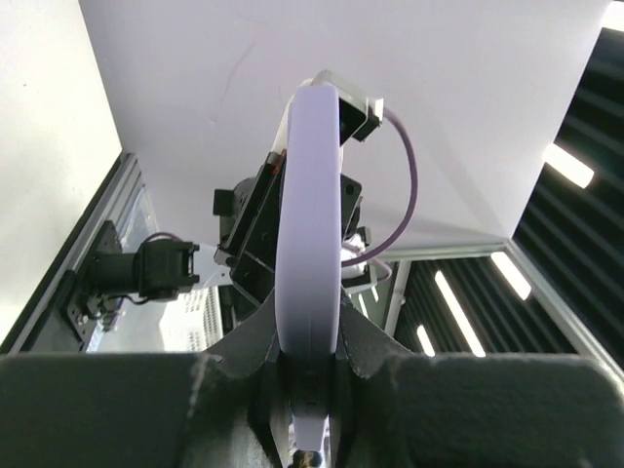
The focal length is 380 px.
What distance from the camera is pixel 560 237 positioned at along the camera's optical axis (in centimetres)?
277.4

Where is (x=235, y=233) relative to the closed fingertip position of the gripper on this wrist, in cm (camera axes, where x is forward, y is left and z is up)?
(13.1, 5.6, 2.2)

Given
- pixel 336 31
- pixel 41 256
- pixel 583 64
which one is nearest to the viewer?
pixel 41 256

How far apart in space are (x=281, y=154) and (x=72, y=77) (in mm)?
421

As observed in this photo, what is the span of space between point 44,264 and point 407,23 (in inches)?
26.60

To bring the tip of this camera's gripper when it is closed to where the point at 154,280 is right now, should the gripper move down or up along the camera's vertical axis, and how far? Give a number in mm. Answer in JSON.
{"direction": "down", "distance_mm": 40}

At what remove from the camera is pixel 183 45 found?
0.663 m

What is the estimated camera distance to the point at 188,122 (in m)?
0.746

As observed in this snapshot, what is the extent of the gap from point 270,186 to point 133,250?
0.553m

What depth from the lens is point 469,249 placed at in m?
1.020

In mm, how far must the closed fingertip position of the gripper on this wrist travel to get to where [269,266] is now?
112

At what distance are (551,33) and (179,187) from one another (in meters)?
0.795

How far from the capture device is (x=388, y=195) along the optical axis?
90.2 cm

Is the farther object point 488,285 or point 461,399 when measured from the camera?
point 488,285

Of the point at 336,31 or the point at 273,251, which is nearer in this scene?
the point at 273,251

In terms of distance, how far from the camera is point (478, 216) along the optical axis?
0.964 m

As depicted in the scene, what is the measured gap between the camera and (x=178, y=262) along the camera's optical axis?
0.553 meters

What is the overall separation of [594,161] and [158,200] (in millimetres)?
2782

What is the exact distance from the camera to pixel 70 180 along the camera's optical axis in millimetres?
510

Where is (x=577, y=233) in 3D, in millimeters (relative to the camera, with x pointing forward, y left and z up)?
(2648, -1843, 47)

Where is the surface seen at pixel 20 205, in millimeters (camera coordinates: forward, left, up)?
(405, 314, 37)

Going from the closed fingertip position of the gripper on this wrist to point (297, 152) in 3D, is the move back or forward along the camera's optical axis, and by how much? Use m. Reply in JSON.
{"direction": "back", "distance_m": 0.065}

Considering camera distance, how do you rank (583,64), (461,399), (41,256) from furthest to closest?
(583,64), (41,256), (461,399)

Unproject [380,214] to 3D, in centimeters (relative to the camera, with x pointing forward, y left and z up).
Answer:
(93.5, -16.2, 6.1)

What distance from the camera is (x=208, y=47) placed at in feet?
2.195

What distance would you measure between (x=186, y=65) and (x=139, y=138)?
6.99 inches

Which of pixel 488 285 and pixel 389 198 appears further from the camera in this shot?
pixel 488 285
